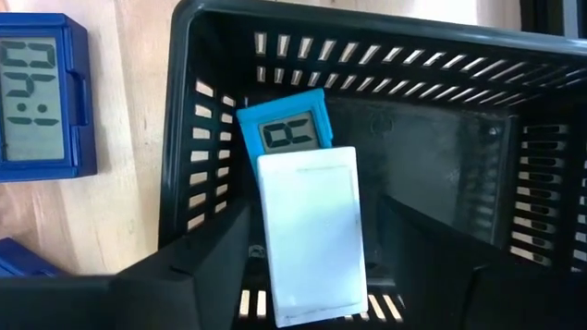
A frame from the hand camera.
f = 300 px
Operator: farther from camera: pixel (415, 80) than pixel (410, 214)?
Robot: Yes.
Operator: If I'm looking through this camera, how far away is pixel (406, 193)?
Robot: About 0.140 m.
Operator: Give a pixel on the flat white card, and its distance along the optical axis in metres.
Robot: (311, 233), 0.098 m
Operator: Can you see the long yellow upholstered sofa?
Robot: No.
